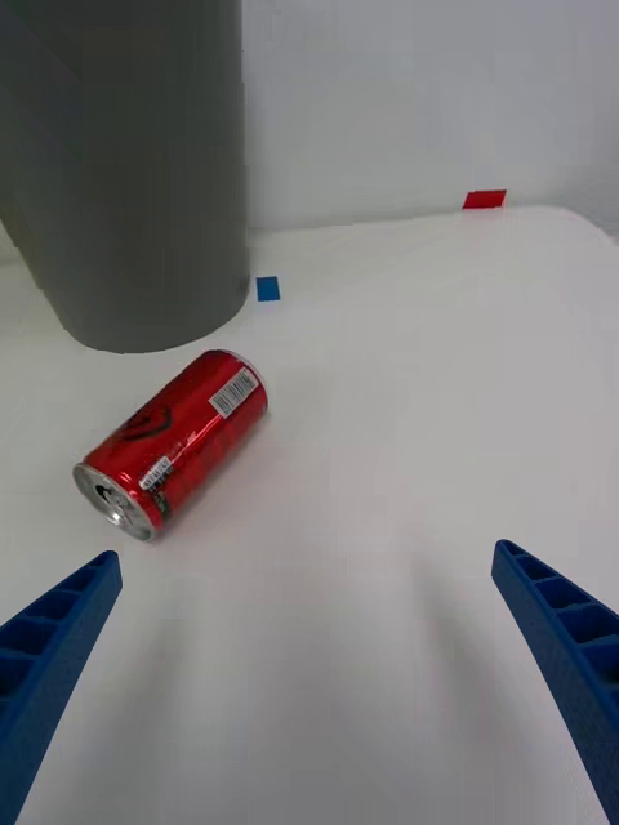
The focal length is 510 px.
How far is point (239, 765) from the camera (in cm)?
19.3
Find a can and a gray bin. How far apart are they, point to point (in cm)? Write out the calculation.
Can: at (174, 442), depth ~ 24.8 cm
Gray bin: at (130, 182), depth ~ 27.8 cm
Difference in the image plane ~ 14.6 cm
Depth difference = 27.8 - 24.8 = 3.0 cm
Total distance = sqrt(difference in the image plane**2 + depth difference**2) = sqrt(14.6**2 + 3.0**2) = 14.9 cm
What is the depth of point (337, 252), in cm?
47.1
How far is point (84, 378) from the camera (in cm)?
35.5
